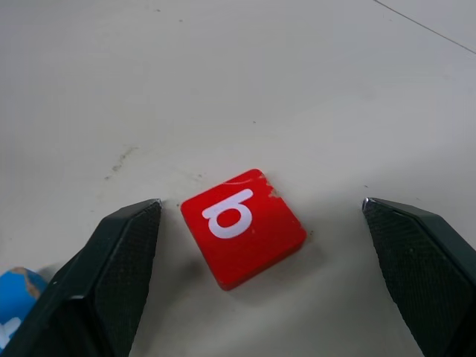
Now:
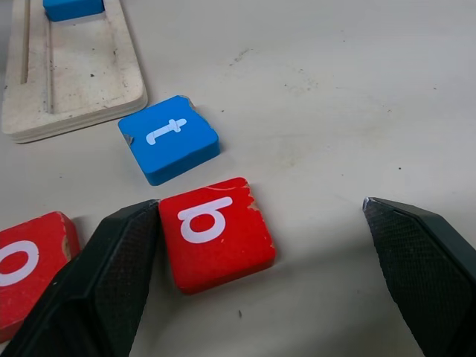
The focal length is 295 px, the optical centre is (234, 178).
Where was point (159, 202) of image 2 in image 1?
on the gripper
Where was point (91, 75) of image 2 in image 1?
out of view
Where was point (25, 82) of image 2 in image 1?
out of view
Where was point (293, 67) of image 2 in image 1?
[193, 176]
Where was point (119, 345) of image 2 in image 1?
on the gripper
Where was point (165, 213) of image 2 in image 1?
moved
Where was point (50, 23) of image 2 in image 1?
out of view
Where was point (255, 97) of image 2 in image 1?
hidden
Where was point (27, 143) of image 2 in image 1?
out of view
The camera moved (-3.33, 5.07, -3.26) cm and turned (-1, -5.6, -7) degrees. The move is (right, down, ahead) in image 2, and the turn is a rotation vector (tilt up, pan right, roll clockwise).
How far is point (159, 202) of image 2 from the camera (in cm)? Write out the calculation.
Match in image 1: it moves with the camera, so can't triangulate
Depth ≈ 9.6 cm
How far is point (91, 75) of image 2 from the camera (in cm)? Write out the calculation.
Match in image 1: out of view, so can't triangulate
Depth ≈ 14.8 cm
